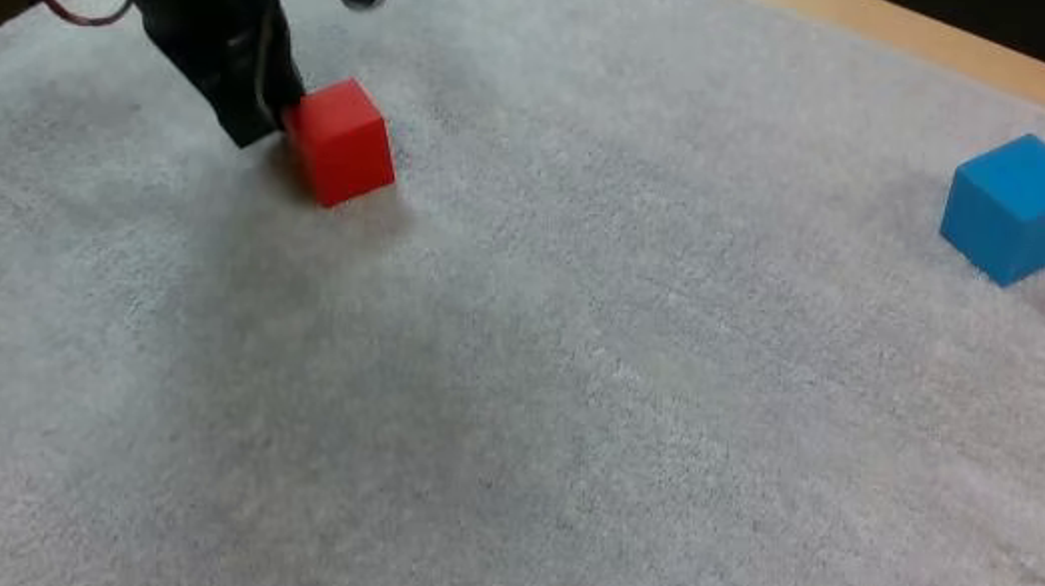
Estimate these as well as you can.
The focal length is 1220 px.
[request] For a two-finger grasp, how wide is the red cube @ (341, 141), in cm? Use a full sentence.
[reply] The width of the red cube @ (341, 141) is 4.5 centimetres.
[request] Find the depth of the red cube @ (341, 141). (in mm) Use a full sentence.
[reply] The distance between the lens and the red cube @ (341, 141) is 574 millimetres.
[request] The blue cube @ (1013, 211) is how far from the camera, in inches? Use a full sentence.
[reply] The distance between the lens and the blue cube @ (1013, 211) is 19.5 inches.
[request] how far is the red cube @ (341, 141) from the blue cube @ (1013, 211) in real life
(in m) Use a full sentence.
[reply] distance from the blue cube @ (1013, 211) to the red cube @ (341, 141) is roughly 0.293 metres
